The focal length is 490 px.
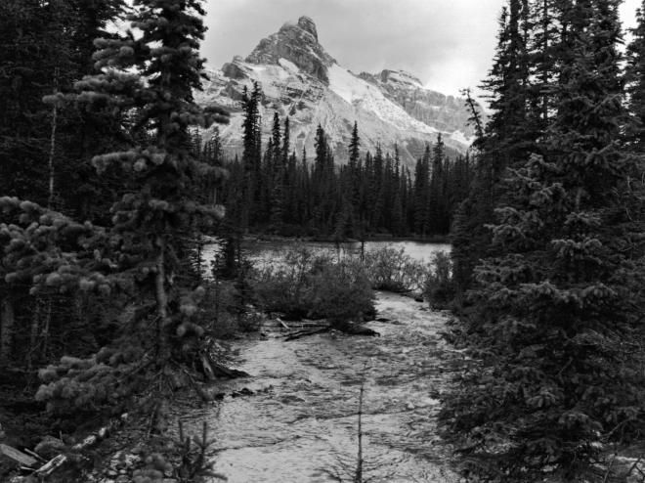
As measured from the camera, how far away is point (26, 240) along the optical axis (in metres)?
4.73

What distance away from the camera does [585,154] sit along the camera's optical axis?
794 cm

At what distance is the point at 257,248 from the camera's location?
50906 millimetres

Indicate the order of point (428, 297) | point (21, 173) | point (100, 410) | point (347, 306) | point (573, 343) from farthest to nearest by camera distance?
point (428, 297)
point (347, 306)
point (21, 173)
point (573, 343)
point (100, 410)

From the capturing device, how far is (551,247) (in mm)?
8406

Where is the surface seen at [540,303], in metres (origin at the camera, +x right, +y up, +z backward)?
(3.61, -1.03, -8.08)

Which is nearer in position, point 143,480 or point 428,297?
point 143,480

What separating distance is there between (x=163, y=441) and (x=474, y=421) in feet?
17.9

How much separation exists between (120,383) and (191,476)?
1.22 meters

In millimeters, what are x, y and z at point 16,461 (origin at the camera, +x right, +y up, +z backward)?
(-5661, -4054, -9031)

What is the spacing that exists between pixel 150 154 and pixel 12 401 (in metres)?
11.2

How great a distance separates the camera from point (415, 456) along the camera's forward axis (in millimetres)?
11547

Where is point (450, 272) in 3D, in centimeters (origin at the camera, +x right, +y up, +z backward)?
(990, -239, -3794)

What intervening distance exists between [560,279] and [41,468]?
8.78 metres

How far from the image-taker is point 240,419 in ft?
45.5

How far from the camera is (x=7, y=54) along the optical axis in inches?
625

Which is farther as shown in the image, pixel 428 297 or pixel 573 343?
pixel 428 297

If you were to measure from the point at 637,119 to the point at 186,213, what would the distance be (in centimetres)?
787

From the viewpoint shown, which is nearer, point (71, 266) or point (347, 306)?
point (71, 266)

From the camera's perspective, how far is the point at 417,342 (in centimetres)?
2342

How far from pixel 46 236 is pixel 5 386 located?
11622 millimetres

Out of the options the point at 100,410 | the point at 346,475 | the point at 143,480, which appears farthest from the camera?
the point at 346,475

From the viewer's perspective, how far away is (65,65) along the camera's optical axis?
15961 millimetres
